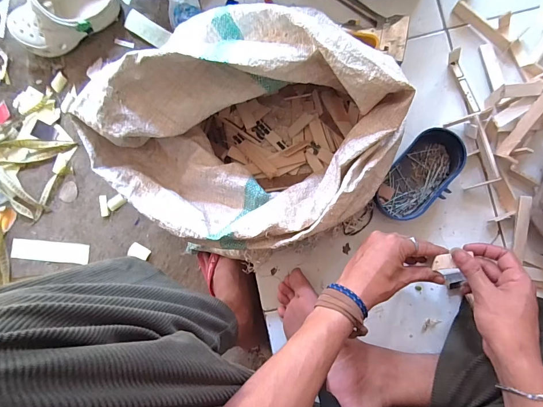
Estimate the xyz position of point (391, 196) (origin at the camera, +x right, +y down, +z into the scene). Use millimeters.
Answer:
(195, -11, 527)

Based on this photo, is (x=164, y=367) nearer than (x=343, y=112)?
Yes

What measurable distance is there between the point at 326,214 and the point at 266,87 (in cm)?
20.2

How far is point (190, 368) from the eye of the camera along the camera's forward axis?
287 millimetres

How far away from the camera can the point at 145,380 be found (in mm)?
251

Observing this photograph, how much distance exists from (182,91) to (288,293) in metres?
0.338

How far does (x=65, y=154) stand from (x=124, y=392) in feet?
2.246

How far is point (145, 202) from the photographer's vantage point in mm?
498

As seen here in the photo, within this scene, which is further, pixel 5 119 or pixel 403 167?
pixel 5 119

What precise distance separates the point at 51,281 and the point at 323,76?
0.389m

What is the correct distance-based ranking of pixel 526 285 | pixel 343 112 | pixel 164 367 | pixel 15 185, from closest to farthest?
pixel 164 367
pixel 526 285
pixel 343 112
pixel 15 185

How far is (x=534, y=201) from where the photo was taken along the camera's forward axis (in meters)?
0.475

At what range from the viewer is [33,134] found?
2.597ft

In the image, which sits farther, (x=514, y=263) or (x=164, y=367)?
(x=514, y=263)

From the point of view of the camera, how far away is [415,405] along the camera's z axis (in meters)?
0.440

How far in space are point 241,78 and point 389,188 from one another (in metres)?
0.285

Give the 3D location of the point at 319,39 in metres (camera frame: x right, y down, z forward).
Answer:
(0.054, -0.183, 0.373)

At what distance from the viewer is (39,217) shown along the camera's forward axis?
77.9cm

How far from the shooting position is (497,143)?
0.512 meters

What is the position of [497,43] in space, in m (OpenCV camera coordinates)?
(0.363, -0.257, 0.522)

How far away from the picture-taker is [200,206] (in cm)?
50.7

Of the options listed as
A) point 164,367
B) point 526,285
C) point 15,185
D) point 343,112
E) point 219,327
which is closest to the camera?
point 164,367

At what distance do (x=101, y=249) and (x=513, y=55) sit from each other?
2.807 feet
